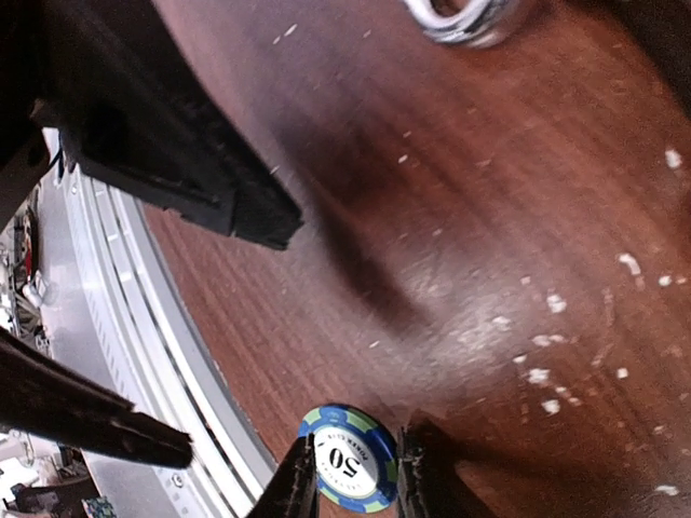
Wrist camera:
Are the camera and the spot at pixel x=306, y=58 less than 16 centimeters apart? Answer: yes
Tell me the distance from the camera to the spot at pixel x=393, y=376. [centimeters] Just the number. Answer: 9.5
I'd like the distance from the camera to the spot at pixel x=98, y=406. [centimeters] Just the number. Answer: 4.1
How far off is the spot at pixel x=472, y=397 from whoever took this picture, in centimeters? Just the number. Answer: 8.2
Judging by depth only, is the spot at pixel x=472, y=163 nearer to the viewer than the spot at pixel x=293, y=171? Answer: yes
